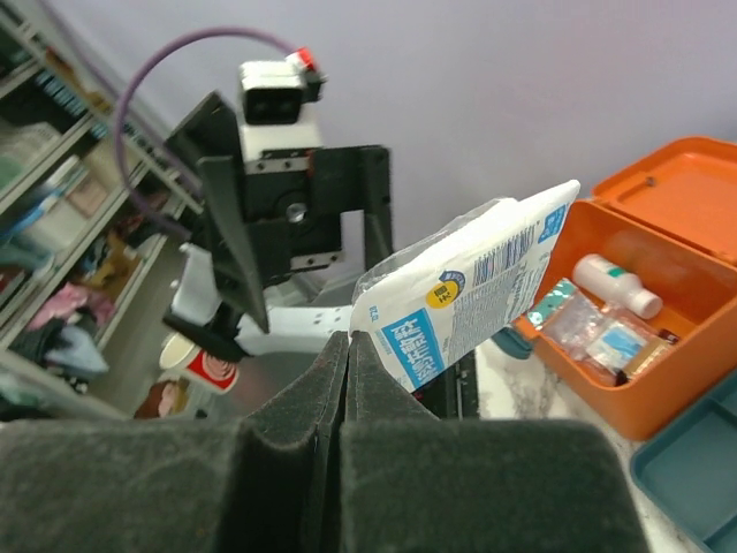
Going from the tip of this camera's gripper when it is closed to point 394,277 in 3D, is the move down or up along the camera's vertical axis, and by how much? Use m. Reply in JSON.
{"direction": "up", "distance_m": 0.020}

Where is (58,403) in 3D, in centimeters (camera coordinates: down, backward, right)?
(46.9, -168.0, -117.9)

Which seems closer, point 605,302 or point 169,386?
point 605,302

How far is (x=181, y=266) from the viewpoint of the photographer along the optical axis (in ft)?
8.846

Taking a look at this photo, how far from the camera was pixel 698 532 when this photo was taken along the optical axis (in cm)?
38.1

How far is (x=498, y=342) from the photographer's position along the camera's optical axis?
1.469 feet

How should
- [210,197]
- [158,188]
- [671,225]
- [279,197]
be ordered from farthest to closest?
[158,188] > [671,225] > [279,197] > [210,197]

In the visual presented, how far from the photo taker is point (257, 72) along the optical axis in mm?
296

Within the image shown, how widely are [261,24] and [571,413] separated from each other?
2.031ft

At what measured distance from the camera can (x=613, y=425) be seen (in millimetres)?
456

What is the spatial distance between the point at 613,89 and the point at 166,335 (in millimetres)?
2361

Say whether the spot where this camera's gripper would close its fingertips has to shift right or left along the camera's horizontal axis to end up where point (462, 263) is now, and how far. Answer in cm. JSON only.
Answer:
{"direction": "right", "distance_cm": 3.6}

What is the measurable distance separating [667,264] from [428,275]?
0.425 metres

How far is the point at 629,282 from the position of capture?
0.518 m

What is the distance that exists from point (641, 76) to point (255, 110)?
55.5 cm

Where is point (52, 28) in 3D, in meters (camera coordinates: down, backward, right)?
(-0.348, -0.622, -0.444)

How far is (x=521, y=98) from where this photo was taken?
2.090 feet

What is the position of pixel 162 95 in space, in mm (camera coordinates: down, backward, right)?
(-279, -681, -317)

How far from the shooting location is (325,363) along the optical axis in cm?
10.9

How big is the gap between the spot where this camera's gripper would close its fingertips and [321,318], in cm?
44.6

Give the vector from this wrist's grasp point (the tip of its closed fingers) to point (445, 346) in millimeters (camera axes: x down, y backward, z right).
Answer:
(6, -21, 34)

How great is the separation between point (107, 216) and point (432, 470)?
251.5 centimetres

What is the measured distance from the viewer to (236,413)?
2.688 ft

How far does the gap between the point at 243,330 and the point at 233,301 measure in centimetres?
34.0

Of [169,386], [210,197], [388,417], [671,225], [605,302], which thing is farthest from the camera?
[169,386]

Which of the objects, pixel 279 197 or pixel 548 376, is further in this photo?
pixel 548 376

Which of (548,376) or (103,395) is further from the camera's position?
(103,395)
